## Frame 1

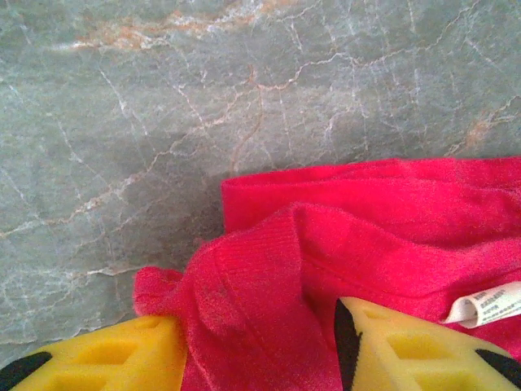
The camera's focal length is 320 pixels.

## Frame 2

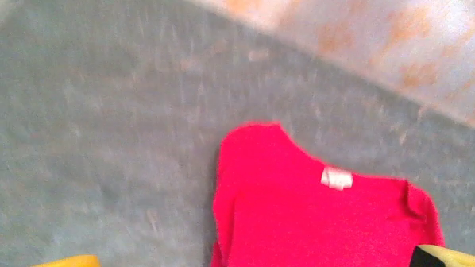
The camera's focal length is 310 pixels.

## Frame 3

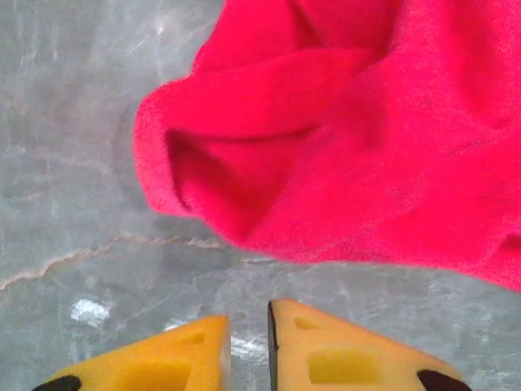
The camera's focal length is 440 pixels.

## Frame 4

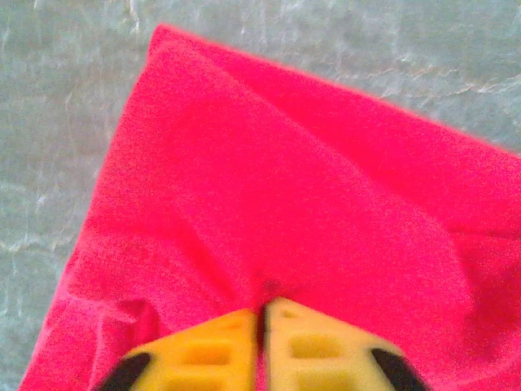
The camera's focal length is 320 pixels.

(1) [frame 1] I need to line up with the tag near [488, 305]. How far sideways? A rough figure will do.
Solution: 7 centimetres to the right
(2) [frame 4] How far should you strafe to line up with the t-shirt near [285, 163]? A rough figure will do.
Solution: 1 centimetre to the right
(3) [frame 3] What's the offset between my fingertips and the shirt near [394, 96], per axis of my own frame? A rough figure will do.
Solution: 3 centimetres to the right, 4 centimetres up, 3 centimetres forward
